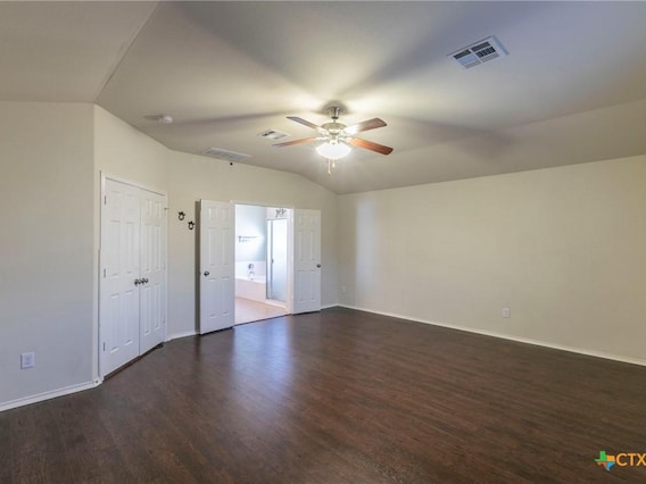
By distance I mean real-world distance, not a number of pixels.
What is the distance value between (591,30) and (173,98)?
130 inches

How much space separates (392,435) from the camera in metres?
2.50

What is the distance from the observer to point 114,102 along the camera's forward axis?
326 cm

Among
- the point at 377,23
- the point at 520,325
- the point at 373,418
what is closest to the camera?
the point at 377,23

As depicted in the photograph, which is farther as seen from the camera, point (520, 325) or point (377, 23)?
point (520, 325)

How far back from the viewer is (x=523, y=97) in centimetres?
299

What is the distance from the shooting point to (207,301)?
525 cm

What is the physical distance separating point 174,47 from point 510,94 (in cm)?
279

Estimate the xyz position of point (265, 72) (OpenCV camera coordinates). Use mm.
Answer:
(-452, -1341, 2613)

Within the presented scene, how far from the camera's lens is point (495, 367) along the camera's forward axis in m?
3.83

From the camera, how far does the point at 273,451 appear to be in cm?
231

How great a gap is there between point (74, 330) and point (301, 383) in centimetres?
227

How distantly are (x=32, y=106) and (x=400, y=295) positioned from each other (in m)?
5.74

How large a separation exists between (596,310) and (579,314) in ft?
0.62

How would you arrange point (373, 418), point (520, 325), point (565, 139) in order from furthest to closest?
point (520, 325) → point (565, 139) → point (373, 418)

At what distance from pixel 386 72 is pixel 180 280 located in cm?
412

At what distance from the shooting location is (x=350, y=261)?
23.5ft

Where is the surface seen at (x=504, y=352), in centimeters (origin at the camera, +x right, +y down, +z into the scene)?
(241, 148, 434)

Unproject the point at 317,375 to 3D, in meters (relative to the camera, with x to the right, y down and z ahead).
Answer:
(-0.05, 1.47, 3.62)

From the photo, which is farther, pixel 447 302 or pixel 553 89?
pixel 447 302

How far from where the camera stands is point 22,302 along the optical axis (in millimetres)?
2978

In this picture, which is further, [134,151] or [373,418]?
[134,151]

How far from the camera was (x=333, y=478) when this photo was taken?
205 cm
